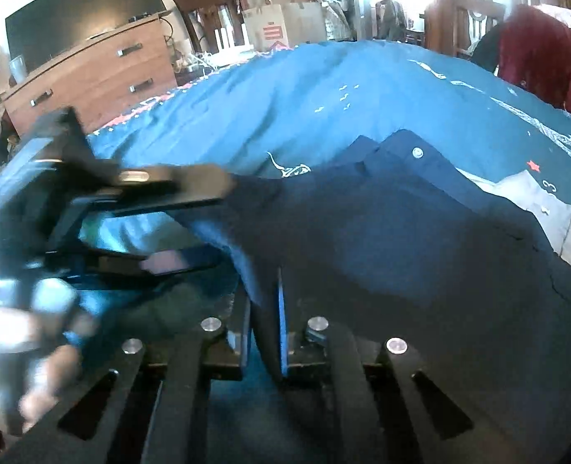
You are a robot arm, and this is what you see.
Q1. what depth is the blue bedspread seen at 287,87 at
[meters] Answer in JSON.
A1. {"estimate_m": 0.462}

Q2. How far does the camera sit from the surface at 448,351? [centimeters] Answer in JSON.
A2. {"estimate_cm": 14.3}

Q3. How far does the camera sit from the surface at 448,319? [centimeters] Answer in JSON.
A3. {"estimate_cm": 15.9}

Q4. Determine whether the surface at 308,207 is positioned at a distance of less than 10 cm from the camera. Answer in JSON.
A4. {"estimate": false}

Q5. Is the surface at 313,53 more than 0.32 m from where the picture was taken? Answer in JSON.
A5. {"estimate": true}

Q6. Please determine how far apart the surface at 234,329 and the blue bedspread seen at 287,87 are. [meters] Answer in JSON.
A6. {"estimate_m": 0.501}

